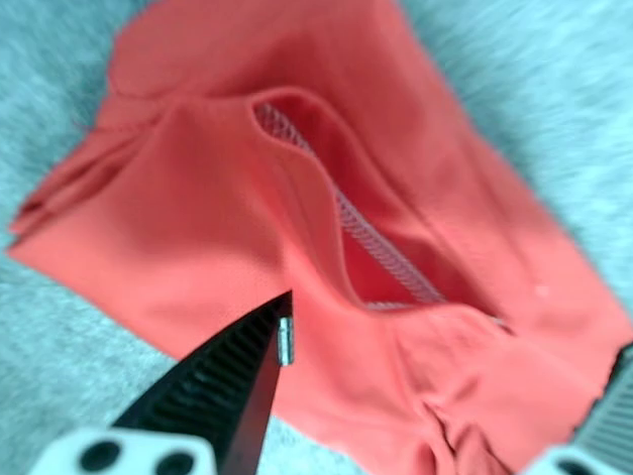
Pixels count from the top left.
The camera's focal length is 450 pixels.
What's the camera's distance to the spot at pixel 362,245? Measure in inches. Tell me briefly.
I'd estimate 5.5 inches.
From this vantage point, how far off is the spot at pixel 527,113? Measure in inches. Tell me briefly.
It's about 5.5 inches away.
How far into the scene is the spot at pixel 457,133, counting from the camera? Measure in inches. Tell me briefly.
It's about 5.3 inches away.
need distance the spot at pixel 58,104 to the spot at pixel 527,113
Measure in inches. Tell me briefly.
It comes to 5.4 inches.
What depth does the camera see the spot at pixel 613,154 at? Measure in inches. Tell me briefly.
About 5.7 inches from the camera.
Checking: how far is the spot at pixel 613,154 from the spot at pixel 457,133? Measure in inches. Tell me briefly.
Around 2.1 inches, point to point.
